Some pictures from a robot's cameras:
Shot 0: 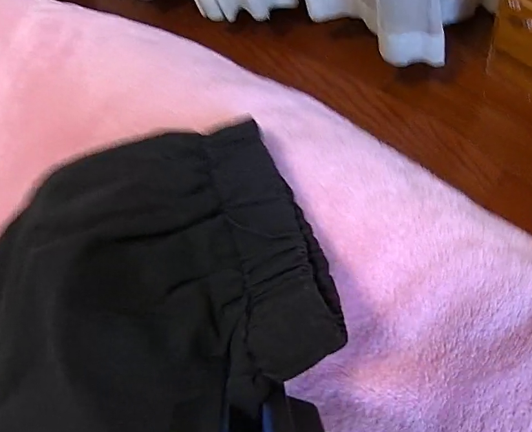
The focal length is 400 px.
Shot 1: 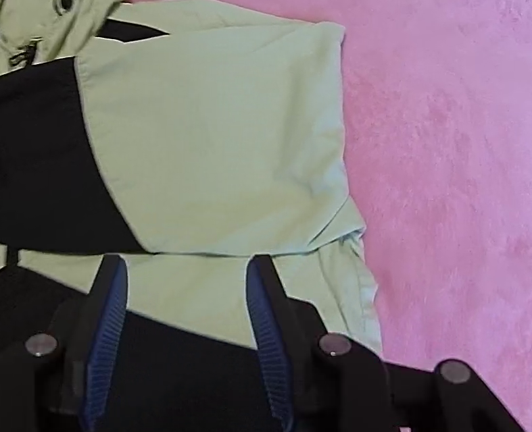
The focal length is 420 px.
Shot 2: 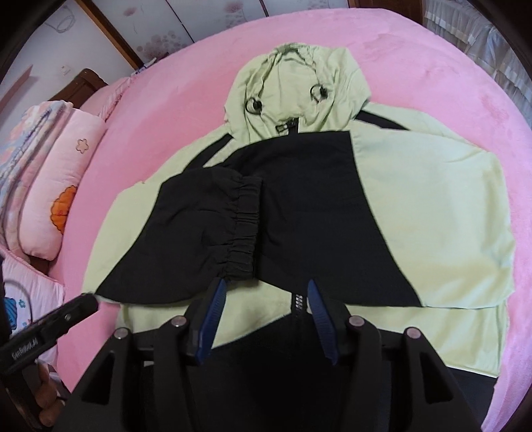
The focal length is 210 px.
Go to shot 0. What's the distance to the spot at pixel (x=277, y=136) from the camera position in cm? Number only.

15.5

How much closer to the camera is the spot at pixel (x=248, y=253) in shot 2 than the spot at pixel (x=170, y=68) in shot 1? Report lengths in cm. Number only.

14.4

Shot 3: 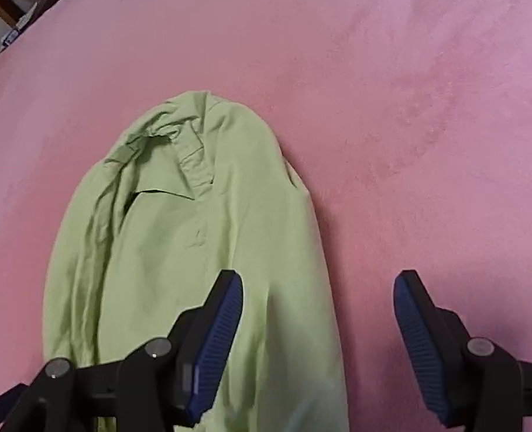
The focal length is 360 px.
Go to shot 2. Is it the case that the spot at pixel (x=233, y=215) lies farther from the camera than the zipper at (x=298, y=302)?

yes

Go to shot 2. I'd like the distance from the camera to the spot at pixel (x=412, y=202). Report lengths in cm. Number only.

16.7

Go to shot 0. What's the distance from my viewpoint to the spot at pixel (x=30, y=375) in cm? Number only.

13.0

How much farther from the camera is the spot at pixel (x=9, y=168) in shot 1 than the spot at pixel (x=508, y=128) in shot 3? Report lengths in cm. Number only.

15.4

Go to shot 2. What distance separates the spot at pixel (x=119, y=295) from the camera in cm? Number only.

19.2

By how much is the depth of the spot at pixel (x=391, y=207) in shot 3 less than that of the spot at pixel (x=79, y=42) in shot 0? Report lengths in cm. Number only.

5.2

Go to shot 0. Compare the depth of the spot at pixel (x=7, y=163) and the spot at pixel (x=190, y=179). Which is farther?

spot at pixel (x=7, y=163)

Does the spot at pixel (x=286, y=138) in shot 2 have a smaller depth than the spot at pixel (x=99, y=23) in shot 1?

yes

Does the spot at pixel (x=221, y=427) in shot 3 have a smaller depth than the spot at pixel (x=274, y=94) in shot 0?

yes

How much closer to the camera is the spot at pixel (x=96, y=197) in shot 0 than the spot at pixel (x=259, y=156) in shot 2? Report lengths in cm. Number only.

9.6

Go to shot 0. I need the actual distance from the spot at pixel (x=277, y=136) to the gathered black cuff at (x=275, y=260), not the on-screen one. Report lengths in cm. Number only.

5.7

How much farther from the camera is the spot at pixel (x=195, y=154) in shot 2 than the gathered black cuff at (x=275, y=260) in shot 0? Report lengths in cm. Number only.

15.5

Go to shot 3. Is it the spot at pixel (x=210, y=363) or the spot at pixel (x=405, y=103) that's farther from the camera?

spot at pixel (x=405, y=103)

